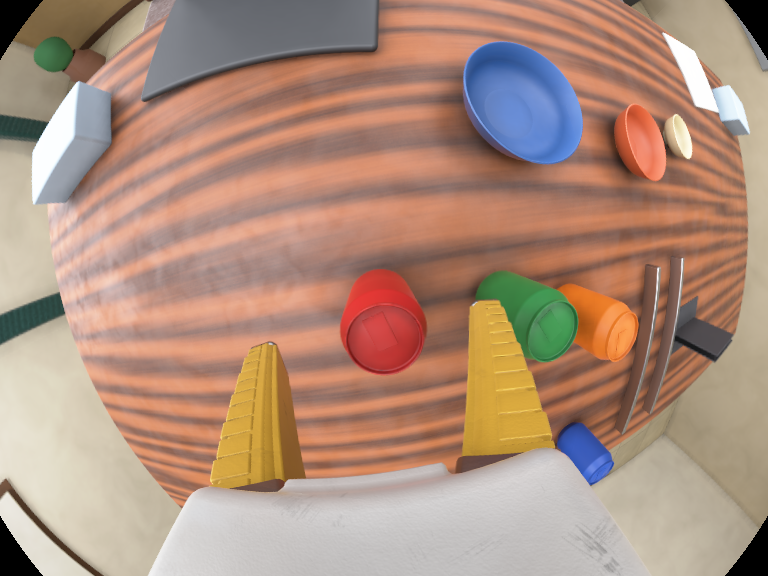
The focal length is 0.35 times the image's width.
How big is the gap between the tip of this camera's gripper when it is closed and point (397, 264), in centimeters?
11.8

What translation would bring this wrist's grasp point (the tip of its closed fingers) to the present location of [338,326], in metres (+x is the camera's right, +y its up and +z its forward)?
(-0.042, -0.006, 0.113)

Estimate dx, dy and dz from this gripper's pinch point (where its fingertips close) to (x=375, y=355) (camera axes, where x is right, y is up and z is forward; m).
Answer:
(0.000, -0.009, 0.006)

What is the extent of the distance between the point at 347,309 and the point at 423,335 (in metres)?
0.05

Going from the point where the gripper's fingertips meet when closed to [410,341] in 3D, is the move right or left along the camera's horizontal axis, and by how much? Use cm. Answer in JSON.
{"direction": "right", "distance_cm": 2.3}

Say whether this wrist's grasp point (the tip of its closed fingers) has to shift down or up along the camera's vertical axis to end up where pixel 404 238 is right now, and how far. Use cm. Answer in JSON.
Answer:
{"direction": "up", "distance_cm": 8.3}

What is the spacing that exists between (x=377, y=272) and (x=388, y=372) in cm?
9.4

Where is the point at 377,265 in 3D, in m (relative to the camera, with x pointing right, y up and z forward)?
(-0.006, 0.022, 0.265)

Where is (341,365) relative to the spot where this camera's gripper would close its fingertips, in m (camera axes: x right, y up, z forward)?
(-0.042, -0.052, 0.124)

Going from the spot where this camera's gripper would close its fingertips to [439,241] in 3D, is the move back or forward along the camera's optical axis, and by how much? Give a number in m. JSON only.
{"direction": "forward", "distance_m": 0.097}

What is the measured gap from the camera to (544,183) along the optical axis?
0.821 ft

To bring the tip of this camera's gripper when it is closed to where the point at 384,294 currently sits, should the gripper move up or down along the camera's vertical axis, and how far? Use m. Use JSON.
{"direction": "up", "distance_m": 0.030}

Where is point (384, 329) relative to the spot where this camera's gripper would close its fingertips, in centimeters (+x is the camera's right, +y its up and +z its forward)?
(0.6, 0.9, 0.0)

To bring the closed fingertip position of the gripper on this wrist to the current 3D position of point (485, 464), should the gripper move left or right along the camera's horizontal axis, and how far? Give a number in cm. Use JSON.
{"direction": "right", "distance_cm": 2.8}

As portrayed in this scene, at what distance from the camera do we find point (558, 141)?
0.703 ft

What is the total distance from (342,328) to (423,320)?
0.175 ft

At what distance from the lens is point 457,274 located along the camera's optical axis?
27.0 centimetres

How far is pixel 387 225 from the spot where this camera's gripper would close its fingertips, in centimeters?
13.2

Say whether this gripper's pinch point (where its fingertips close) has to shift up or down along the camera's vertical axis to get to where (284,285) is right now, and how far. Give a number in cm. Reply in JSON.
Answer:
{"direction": "up", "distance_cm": 3.7}

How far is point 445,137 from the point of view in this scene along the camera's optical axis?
23.7 centimetres
